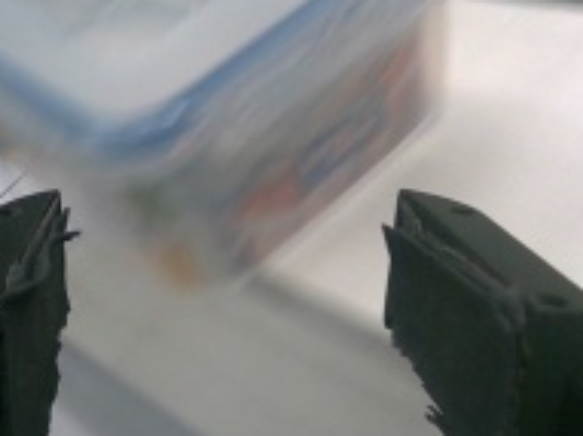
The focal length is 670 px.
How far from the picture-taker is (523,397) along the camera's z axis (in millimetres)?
79

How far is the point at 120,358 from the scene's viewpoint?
1.337 feet

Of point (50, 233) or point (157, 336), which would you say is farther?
point (157, 336)

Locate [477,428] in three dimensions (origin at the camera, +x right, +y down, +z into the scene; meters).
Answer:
(0.022, 0.026, 0.086)

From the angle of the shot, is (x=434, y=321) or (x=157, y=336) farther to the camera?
(x=157, y=336)

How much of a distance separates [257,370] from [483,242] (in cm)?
30.8

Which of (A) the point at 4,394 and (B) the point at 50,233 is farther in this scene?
(B) the point at 50,233

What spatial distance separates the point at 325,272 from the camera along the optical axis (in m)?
0.424

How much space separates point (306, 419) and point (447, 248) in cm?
28.5

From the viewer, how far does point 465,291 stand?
3.42 inches

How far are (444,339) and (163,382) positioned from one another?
12.76 inches

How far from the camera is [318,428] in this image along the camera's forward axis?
0.355 m

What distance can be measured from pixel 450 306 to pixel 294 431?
285 millimetres

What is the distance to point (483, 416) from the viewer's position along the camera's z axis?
85 mm

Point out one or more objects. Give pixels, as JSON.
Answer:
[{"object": "container", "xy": [184, 38]}]

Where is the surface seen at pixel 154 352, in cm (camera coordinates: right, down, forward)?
(-8.5, 8.3, 40.5)

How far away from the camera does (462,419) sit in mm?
89

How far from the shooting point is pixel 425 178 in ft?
1.481
